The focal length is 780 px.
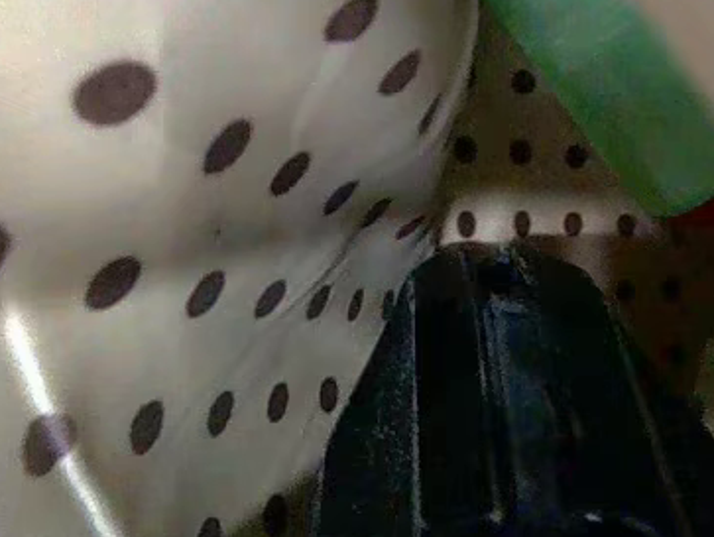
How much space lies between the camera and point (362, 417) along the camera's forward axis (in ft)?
0.23

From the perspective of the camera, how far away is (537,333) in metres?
0.07

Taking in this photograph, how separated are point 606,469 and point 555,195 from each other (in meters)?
0.07

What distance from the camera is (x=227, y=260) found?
0.247 ft

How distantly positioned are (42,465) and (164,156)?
0.03m

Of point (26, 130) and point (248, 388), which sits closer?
point (26, 130)

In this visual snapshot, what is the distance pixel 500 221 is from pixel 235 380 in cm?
5.7

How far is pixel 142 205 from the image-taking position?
0.214ft

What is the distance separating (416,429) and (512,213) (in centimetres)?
6.4

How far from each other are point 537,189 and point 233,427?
0.203 ft

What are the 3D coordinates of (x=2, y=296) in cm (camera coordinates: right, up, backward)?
(-2.8, -0.2, -6.4)

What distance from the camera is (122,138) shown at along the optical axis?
0.200 feet

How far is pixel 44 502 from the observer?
0.07m

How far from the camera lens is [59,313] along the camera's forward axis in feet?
0.22

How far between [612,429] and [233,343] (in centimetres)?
3.8

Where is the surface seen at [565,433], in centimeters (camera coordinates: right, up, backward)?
(1.7, -1.4, -6.5)

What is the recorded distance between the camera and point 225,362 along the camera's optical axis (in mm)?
82

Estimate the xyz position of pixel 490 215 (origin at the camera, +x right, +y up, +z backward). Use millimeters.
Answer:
(22, 9, -125)

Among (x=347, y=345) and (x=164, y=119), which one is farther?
(x=347, y=345)

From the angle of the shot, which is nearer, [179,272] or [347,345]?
[179,272]

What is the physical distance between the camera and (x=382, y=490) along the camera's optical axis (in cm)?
6.4
